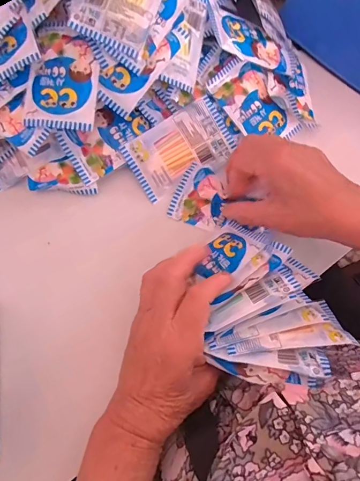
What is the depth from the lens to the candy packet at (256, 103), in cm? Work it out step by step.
Edges: (230, 59), (293, 136)
Actual size across the line of sight ≈ 10.4 cm
Size in pixels = √((293 − 230)² + (136 − 59)²) = 99 px
Focal length ≈ 370 px
Depth = focal length × actual size ÷ size in pixels = 370 × 10.4 ÷ 99 = 38.9 cm
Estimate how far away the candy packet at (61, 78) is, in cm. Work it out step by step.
Edges: (61, 27), (61, 129)
Actual size across the line of sight ≈ 9.2 cm
Size in pixels = 129 − 27 = 102 px
Depth = focal length × actual size ÷ size in pixels = 370 × 9.2 ÷ 102 = 33.4 cm
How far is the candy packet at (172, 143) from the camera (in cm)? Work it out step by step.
Edges: (135, 176), (224, 121)
Actual size across the line of sight ≈ 10.5 cm
Size in pixels = √((224 − 135)² + (176 − 121)²) = 105 px
Depth = focal length × actual size ÷ size in pixels = 370 × 10.5 ÷ 105 = 37.0 cm
